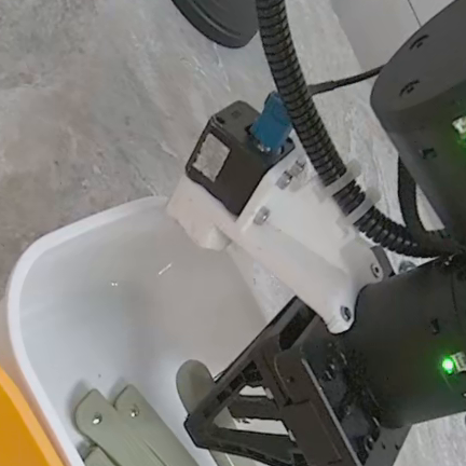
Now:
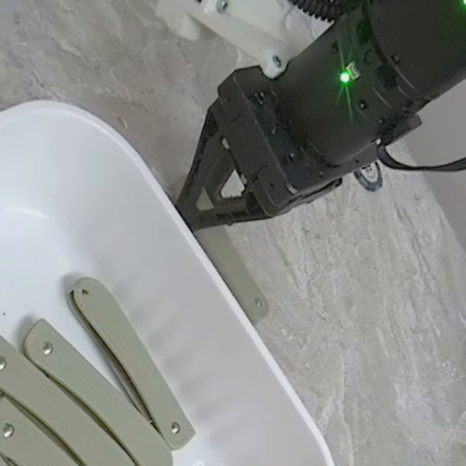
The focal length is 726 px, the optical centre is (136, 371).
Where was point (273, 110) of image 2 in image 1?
moved
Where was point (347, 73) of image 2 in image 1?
moved
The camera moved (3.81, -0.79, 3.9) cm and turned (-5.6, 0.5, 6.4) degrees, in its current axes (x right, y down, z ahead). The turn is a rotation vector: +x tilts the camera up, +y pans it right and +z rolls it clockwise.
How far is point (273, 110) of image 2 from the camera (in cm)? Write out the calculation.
In image 1: it moved, so can't triangulate
Estimated depth ≈ 36.9 cm
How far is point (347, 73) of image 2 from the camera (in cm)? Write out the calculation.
In image 1: it moved, so can't triangulate
Estimated depth ≈ 33.8 cm
